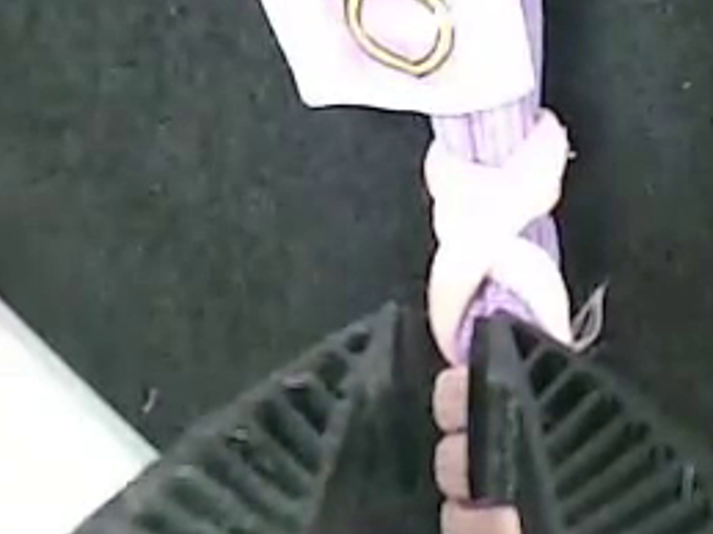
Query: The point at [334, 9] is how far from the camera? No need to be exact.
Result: 12cm.
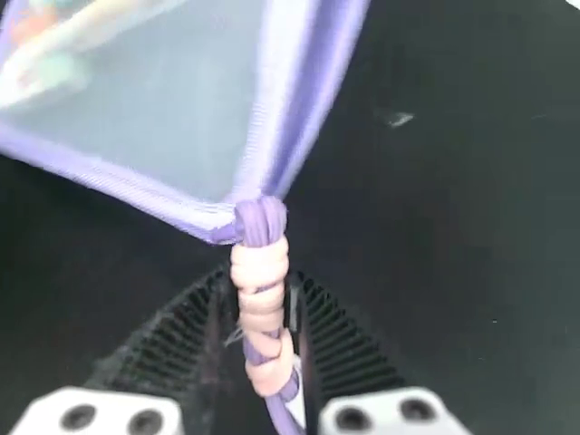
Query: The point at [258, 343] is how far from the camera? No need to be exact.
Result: 13cm.
